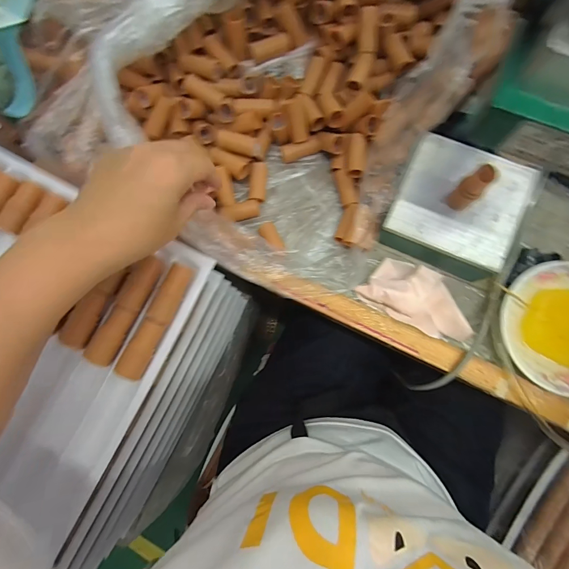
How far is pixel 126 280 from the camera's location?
316 millimetres

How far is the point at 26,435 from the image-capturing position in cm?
31.8

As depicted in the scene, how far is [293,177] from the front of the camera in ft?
1.407

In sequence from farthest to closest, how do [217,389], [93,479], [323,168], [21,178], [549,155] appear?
1. [217,389]
2. [323,168]
3. [21,178]
4. [93,479]
5. [549,155]

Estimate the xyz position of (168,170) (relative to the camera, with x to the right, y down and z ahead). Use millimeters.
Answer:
(-81, -79, 235)

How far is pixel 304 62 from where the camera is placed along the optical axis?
0.411 m

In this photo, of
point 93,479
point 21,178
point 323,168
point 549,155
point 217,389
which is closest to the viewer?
point 549,155

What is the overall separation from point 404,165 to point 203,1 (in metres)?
0.263

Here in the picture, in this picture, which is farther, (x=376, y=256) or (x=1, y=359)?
(x=376, y=256)

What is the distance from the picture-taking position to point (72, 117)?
1.168 feet

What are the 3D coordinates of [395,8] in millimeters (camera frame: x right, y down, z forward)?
(125, -311, 389)

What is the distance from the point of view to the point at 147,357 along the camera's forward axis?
0.317m

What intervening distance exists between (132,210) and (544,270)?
40.7 centimetres

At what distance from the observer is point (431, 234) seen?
357mm

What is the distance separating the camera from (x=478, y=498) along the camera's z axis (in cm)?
42.5

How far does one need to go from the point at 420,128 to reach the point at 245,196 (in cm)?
21.3

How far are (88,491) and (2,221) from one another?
267 mm

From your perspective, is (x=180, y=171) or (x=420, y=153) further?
(x=420, y=153)

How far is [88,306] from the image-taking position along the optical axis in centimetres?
31.3

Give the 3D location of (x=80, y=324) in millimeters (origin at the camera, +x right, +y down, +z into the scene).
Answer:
(-189, 37, 311)

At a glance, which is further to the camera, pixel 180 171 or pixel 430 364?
pixel 430 364

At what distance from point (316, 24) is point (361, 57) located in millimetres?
67

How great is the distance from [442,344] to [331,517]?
224mm
